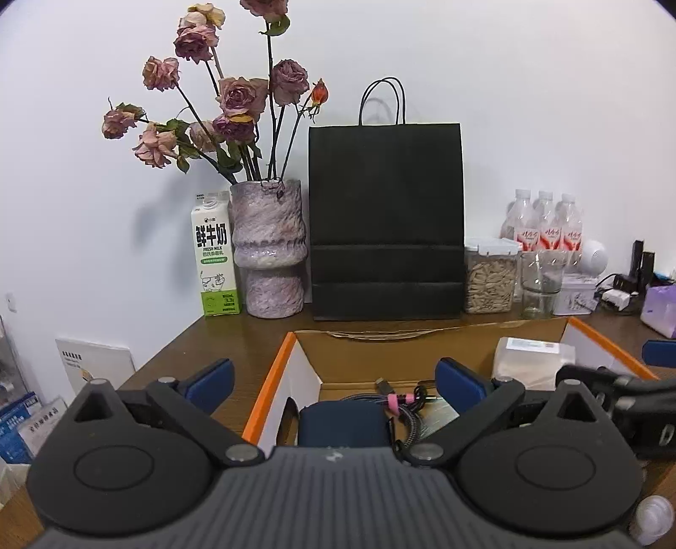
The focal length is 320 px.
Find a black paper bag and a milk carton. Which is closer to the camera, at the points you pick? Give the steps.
Black paper bag: pixel (385, 187), depth ≈ 48.7 cm
Milk carton: pixel (210, 224), depth ≈ 54.1 cm
Comparison: 48.7 < 54.1
Answer: black paper bag
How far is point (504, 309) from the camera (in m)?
0.521
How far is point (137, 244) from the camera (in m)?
0.675
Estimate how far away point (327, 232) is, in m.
0.514
